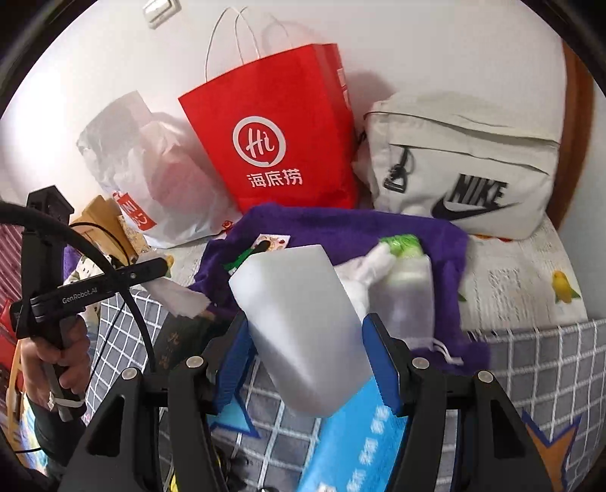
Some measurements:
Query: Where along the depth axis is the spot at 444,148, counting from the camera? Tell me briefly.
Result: It's about 239 mm away.
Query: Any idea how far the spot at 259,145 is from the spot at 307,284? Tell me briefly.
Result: That's roughly 267 mm.
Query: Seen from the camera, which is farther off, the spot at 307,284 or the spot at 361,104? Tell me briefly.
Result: My answer is the spot at 361,104.
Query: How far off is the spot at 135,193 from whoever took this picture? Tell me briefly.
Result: Looks like 313 mm.
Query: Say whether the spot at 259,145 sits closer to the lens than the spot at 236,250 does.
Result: Yes
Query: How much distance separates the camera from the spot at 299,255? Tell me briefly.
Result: About 123 mm from the camera.
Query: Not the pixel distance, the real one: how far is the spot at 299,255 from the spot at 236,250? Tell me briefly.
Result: 269 mm or so.
